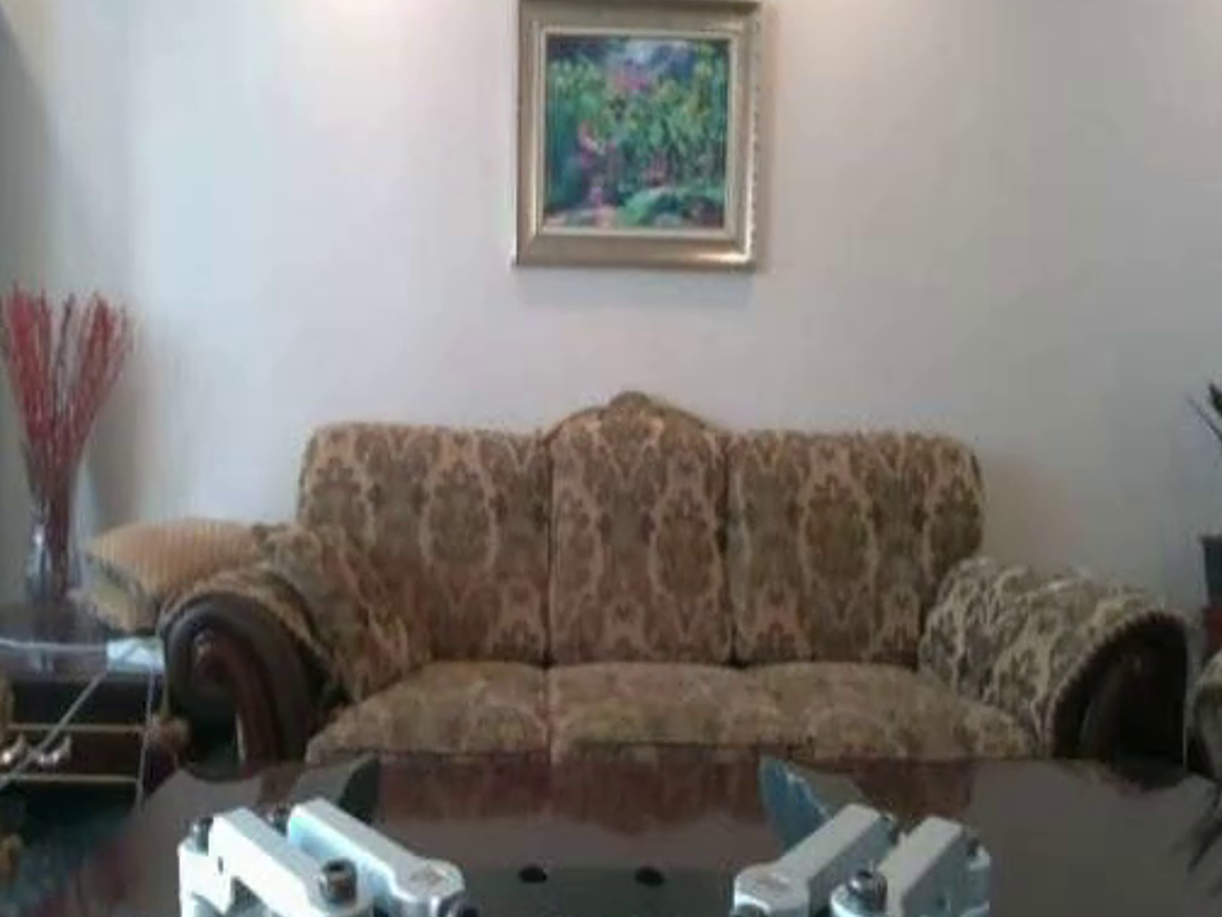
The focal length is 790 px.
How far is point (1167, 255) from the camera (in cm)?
266.9
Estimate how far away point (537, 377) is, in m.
2.681
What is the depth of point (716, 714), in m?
1.792
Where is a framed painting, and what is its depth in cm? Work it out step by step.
Pixel: (638, 88)
Endpoints: (520, 129), (757, 133)
Span in the image = √((757 − 520)² + (133 − 129)²) = 237 px
Physical span ≈ 79.5 cm
Depth = focal length × physical span ÷ span in the image = 790 × 79.5 ÷ 237 = 265.0 cm
